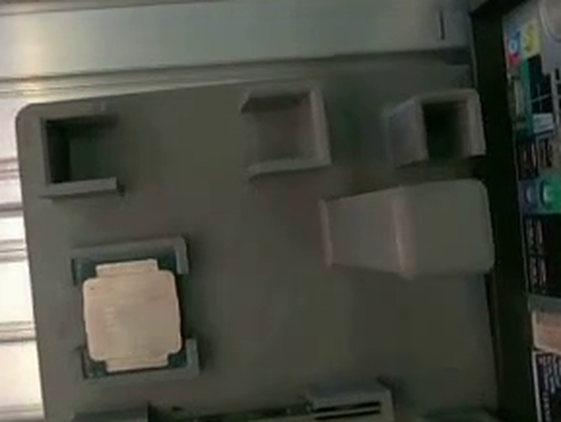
What is the direct line distance between the cpu near 134,312 and the point at 348,282? (Unit: cm) Just the number. Answer: 10.4
What is the direct line distance between the point at 459,288 and the point at 32,345? (Unit: cm) Just the number. Answer: 20.8
What is the direct line distance between the point at 346,329 and the point at 10,415? (Unit: cm) Just the number. Answer: 16.7
What is the direct line distance between the point at 94,39 and the point at 158,349? (Unit: cm) Just the number. Answer: 15.2
Give me the range from the camera to the point at 346,329. (Unit: cm) Just the number. Answer: 37.9
Checking: how far is the point at 94,39 from my camera right now? (Unit: cm) Just the number. Answer: 36.8
Distance of the cpu near 134,312 from the lens? (Unit: cm) Just the number. Answer: 34.8
Estimate depth: the point at 348,282. (Unit: cm) Just the number. Answer: 38.0
